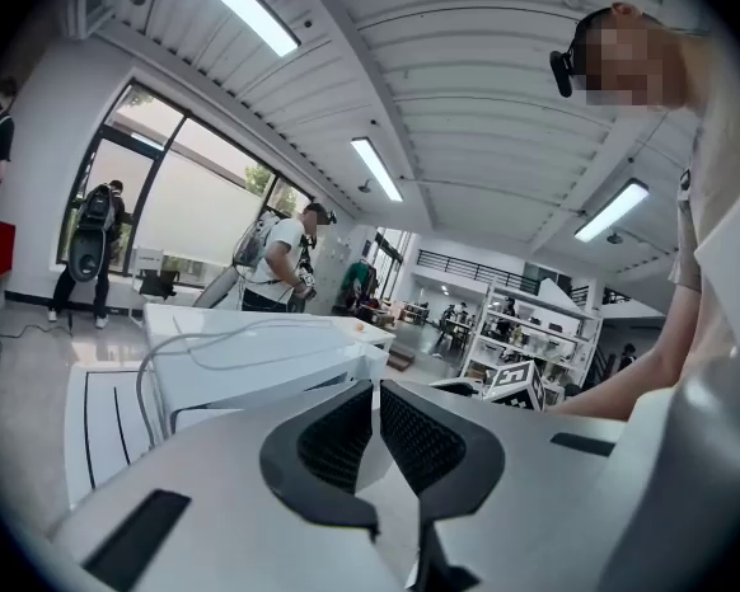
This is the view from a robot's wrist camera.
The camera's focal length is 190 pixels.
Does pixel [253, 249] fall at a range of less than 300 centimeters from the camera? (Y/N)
Y

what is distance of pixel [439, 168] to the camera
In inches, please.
82.2 inches

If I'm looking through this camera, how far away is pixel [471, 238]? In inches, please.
134.6 inches

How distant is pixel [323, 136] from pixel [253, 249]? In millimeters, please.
2083 millimeters

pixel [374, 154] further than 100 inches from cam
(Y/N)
N

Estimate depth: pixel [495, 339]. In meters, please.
2.656 meters

